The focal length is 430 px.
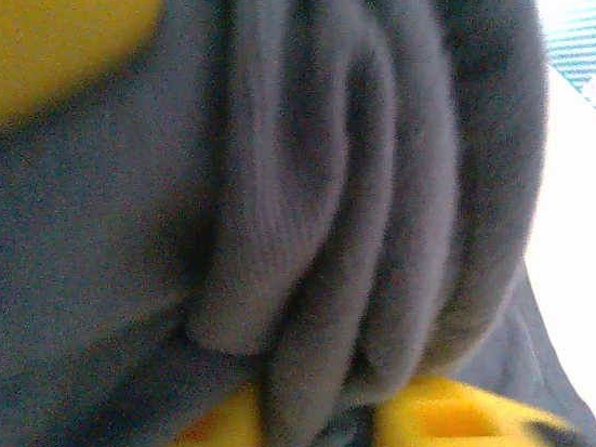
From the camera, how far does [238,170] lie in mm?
56

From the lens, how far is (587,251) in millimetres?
344

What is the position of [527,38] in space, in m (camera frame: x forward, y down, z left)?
(0.058, -0.026, -0.032)

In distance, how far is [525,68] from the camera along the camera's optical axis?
59mm

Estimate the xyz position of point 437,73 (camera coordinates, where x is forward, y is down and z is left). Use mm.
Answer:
(61, -22, -20)

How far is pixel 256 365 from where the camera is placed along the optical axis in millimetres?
70

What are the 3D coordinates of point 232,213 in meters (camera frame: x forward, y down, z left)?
(0.054, -0.001, 0.008)

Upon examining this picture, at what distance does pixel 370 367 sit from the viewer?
69 mm

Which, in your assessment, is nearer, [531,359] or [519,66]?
[519,66]

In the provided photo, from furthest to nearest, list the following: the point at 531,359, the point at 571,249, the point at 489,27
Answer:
the point at 571,249, the point at 531,359, the point at 489,27

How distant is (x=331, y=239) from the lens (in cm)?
6.1

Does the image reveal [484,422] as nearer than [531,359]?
Yes

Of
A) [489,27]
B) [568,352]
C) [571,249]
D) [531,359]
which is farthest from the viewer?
[571,249]

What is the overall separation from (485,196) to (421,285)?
1.8 centimetres

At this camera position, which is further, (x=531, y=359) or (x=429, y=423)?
(x=531, y=359)

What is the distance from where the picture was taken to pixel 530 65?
2.32 inches

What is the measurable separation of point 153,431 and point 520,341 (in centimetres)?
27.0

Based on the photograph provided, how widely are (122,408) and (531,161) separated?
7.1 centimetres

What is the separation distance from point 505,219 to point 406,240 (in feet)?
0.059

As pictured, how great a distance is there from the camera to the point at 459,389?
0.074 meters

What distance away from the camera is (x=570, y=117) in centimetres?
42.0
